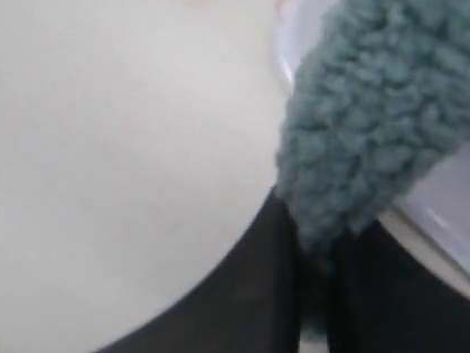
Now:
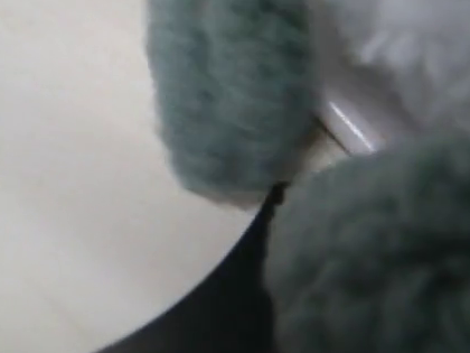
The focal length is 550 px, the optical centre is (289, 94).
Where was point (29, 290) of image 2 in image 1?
out of view
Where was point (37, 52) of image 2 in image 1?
[186, 252]
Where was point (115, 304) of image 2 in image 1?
out of view
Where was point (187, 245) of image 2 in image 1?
out of view
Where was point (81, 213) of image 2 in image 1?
out of view
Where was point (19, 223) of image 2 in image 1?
out of view
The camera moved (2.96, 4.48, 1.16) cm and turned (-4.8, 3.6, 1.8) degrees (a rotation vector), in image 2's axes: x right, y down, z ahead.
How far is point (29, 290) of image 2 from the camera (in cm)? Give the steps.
Same point in image 1: out of view, so can't triangulate
Estimated depth ≈ 13.9 cm
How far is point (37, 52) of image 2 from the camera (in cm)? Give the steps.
Same point in image 1: (186, 252)
Lens distortion: small
Without the rotation = (186, 252) rotated by (4.8, -3.6, -1.8) degrees = (157, 209)
Disparity in y = 209 - 52 = 157 px
Pixels from centre = 209 - 94 = 115 px
Depth = (focal length × move down - pixels from centre × move ahead) / disparity = (550 × 4.48 - 115 × 1.16) / 157 = (2464 - 133.4) / 157 = 2330.6 / 157 = 14.8 cm
